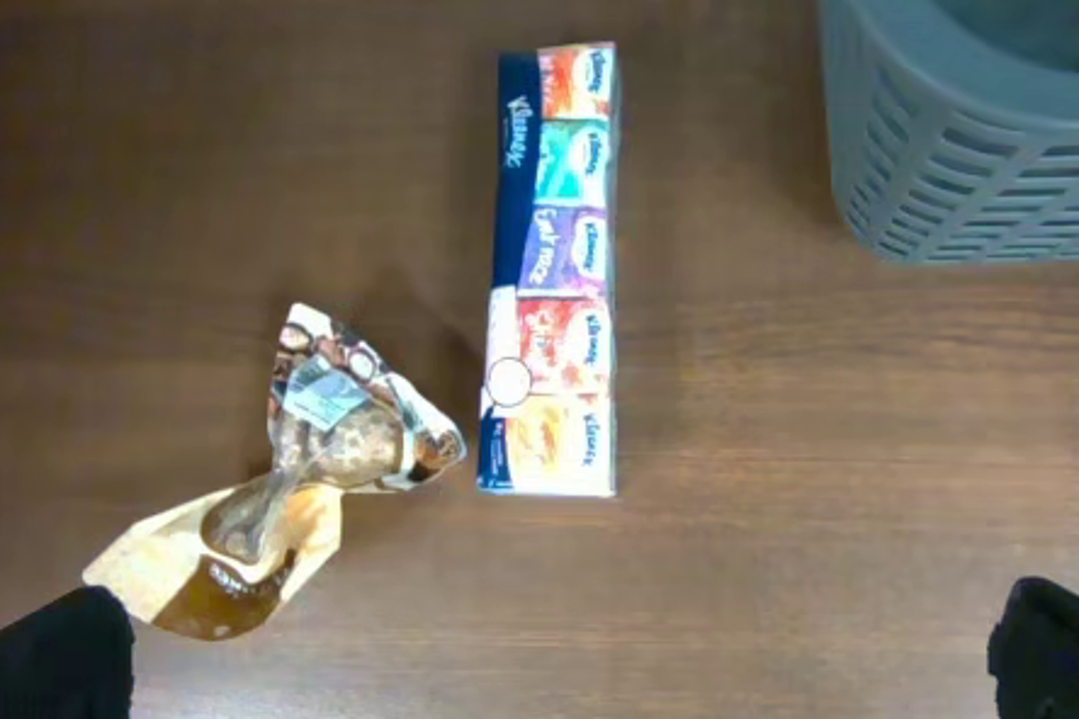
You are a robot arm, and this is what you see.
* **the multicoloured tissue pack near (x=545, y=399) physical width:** 67 mm
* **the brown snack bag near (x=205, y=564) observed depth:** 447 mm
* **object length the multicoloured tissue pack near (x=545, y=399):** 263 mm
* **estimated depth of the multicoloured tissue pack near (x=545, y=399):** 436 mm
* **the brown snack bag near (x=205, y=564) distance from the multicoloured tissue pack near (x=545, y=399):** 217 mm
